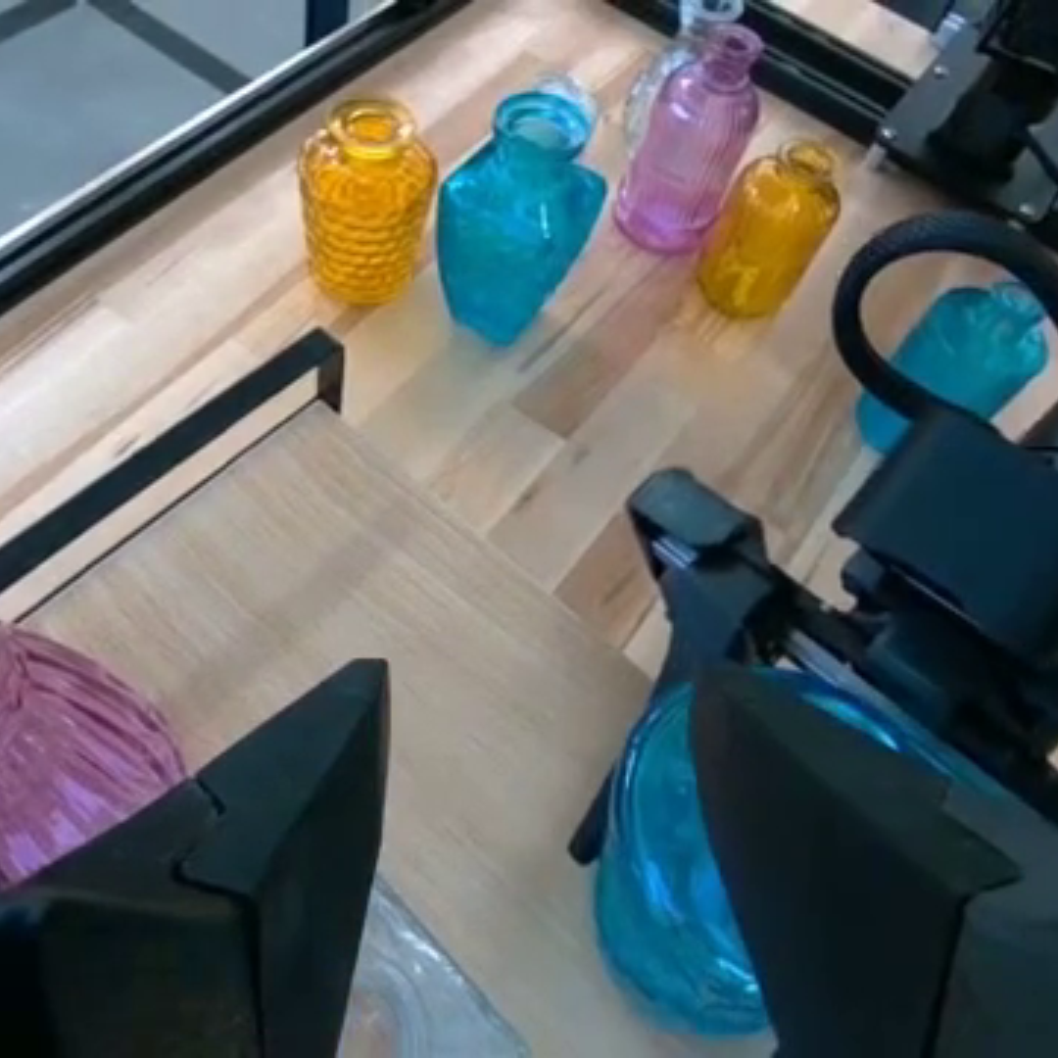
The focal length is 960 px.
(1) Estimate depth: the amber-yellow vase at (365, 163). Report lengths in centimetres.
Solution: 46.9 centimetres
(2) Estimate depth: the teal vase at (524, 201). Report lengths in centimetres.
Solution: 45.8 centimetres
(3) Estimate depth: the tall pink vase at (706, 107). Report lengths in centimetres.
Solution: 53.2 centimetres
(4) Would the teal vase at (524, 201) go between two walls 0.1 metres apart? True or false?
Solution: true
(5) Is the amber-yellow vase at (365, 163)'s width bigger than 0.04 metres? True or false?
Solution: true
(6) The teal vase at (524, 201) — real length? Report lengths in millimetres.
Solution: 124 millimetres
